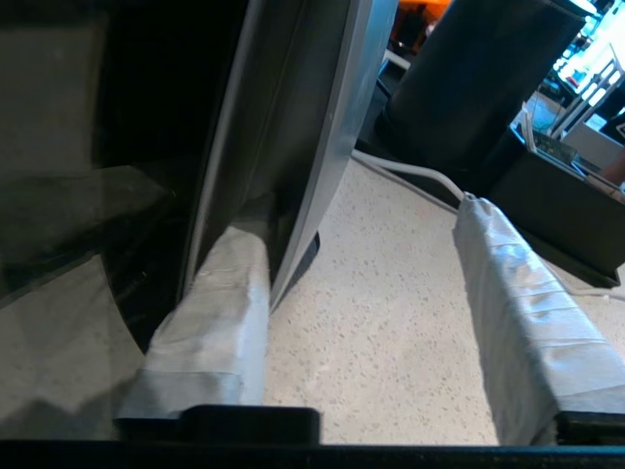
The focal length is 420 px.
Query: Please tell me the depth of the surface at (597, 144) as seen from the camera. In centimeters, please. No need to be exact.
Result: 203
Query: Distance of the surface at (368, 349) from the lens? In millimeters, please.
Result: 304
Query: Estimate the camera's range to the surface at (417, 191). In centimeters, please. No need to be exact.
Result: 46
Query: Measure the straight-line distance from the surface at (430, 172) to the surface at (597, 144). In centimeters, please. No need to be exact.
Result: 211
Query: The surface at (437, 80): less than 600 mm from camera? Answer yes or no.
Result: Yes.
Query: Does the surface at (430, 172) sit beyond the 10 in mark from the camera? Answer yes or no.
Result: Yes.
